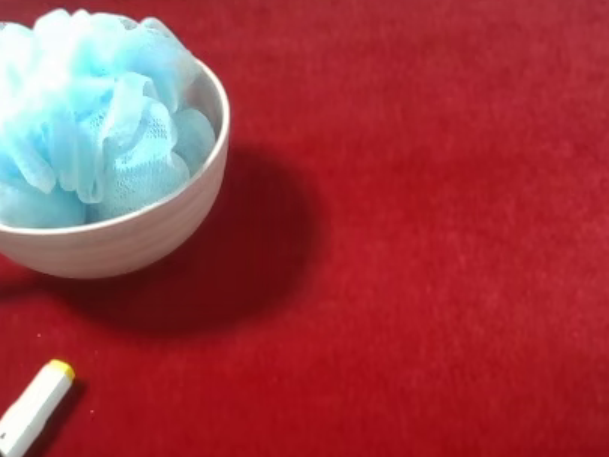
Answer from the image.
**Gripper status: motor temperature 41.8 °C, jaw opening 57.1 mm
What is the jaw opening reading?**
57.1 mm

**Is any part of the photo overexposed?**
Yes, the upper left of the blue item is washed out by bright light.

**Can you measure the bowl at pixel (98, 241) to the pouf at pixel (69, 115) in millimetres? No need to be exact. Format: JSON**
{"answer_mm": 59}

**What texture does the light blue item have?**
Mesh

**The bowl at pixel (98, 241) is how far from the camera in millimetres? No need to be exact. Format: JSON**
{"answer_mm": 432}

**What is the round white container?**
Bowl

